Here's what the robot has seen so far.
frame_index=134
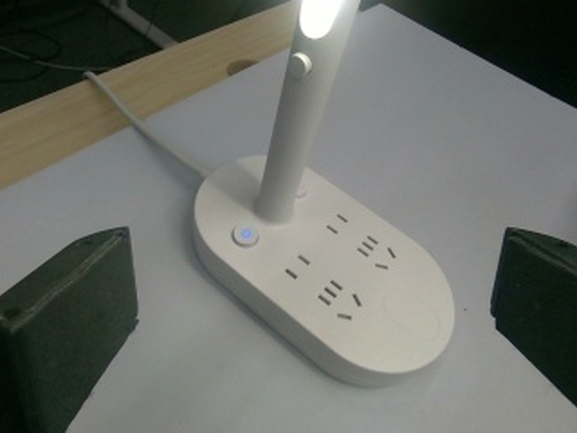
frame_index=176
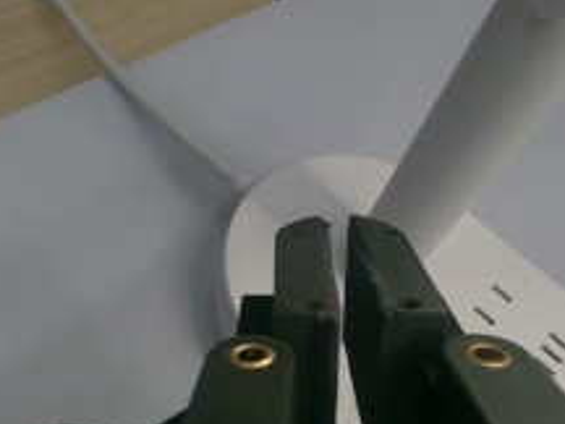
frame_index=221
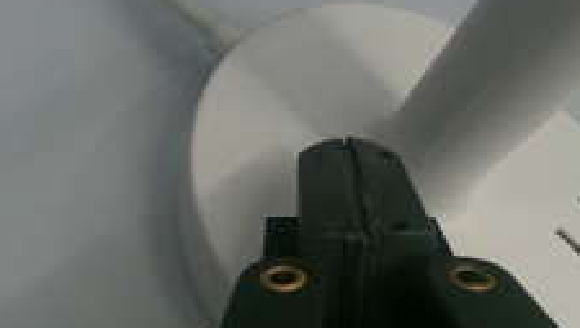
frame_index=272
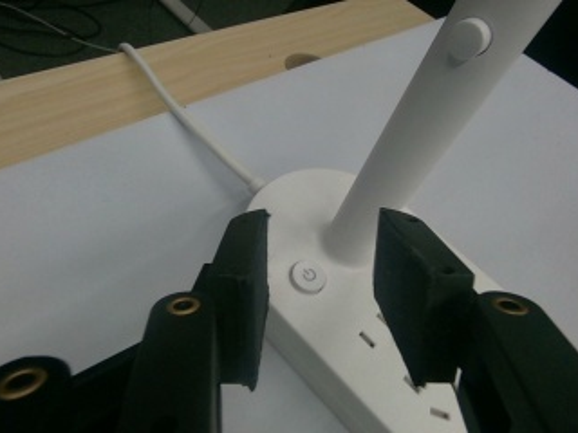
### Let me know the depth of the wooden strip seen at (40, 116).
Approx. 26.0 centimeters

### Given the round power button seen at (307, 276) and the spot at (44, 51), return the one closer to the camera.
The round power button seen at (307, 276)

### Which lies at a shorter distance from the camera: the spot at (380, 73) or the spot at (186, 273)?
The spot at (186, 273)

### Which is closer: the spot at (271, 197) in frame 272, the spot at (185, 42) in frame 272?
The spot at (271, 197) in frame 272

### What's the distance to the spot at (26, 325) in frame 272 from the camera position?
Approx. 16.5 centimeters

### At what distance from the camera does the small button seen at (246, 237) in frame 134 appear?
Approx. 23.6 centimeters

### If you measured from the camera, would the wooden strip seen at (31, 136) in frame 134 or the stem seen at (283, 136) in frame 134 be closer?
The stem

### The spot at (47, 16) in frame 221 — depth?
Approx. 15.9 centimeters

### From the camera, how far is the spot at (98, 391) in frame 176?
Approx. 17.8 centimeters

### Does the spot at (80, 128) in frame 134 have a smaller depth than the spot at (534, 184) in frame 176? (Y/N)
N

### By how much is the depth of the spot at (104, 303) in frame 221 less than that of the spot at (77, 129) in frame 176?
11.0 centimeters

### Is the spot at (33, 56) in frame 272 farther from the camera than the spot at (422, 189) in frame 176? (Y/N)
Y

